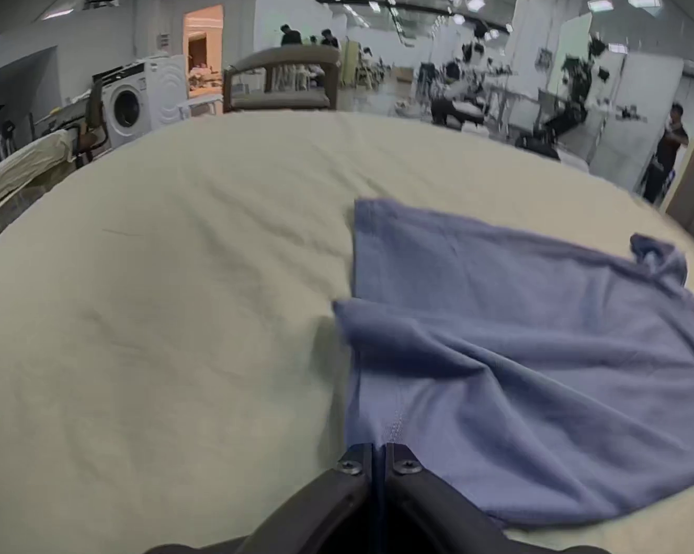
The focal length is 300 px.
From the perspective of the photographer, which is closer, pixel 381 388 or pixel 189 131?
pixel 381 388

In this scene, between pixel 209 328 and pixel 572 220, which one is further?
pixel 572 220

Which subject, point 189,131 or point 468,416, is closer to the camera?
point 468,416

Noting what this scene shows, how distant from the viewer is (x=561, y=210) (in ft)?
1.384

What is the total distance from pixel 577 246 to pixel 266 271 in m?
0.365

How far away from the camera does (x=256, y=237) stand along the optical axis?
271 millimetres

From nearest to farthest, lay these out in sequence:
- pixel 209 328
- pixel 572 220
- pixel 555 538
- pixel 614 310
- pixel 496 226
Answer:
pixel 555 538
pixel 209 328
pixel 614 310
pixel 496 226
pixel 572 220

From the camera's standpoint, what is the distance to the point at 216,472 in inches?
4.68

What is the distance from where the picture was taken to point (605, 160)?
2258 mm

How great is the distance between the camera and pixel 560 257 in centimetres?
28.6

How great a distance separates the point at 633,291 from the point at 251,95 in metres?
1.816

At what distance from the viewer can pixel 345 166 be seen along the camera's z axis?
0.428 m

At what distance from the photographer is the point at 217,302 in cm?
20.7

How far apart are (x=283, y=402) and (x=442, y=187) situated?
359 millimetres

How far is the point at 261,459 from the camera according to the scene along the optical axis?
0.127 meters

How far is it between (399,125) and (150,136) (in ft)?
2.368

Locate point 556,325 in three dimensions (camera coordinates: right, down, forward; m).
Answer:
(0.172, 0.035, 0.201)

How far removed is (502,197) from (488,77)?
3.900m

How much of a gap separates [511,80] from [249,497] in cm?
446.1

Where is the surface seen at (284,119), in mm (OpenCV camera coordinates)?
(-174, -428, 731)

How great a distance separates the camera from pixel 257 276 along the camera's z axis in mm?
230

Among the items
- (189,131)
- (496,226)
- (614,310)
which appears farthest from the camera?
(189,131)

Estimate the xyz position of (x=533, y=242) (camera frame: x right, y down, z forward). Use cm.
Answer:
(21.3, -4.6, 29.8)
